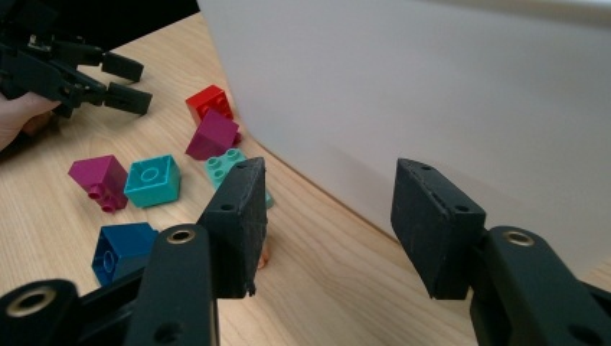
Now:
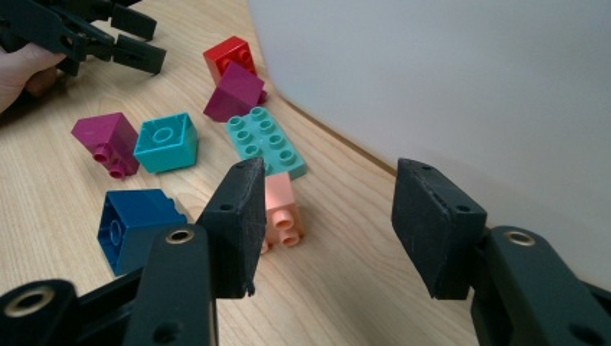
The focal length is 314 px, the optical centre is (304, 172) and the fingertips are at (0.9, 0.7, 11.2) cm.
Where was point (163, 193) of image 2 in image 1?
[150, 226]
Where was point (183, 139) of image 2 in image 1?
[167, 178]
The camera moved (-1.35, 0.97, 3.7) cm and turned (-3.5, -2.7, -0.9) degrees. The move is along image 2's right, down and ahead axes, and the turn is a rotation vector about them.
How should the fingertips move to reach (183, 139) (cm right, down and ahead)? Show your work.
In image 1: (167, 178)
Lens distortion: small
With the camera's turn undone = (167, 178) rotated by (3.5, 2.7, 0.9) degrees = (184, 157)
Parallax in y = 157 - 139 = 18 px
Pixels from centre = 157 - 172 = -15 px
Depth = (focal length * move down - pixels from centre * move ahead) / parallax = (314 * 0.97 - (-15) * 3.7) / 18 = (304.58 - (-55.5)) / 18 = 360.08 / 18 = 20.0 cm
Right of the camera = (x - centre x) * depth / focal length = (183 - 304) * 20.0 / 314 = -7.7 cm
Down from the camera = (y - centre y) * depth / focal length = (139 - 172) * 20.0 / 314 = -2.1 cm
Offset = (right, down, depth) - fingertips = (-7.7, -2.1, 20.0) - (0.9, 0.7, 11.2) = (-8.6, -2.8, 8.8) cm
Between the fingers? no
